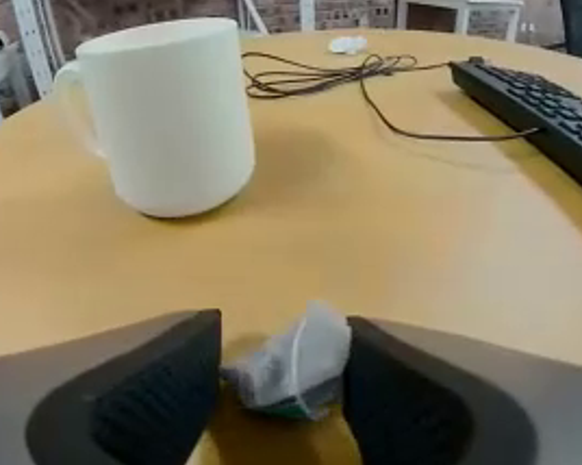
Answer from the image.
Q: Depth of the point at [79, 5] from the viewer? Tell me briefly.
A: Roughly 1076 mm.
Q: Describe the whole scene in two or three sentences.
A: A light wood-coloured table fills most of the view, with a plain white mug on the left and part of a black keyboard on the right. A dark cable lies loosely bundled toward the back of the table, near a small white object. In the foreground, two dark gripper fingers are on either side of a small whitish pouch with a bit of green at its bottom.
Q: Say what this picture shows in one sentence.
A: A gripper's two dark fingers are around a small pale pouch that looks like a tea bag, over a light wooden table with a white mug, a black keyboard and its cable.
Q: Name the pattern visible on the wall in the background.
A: Brickwork
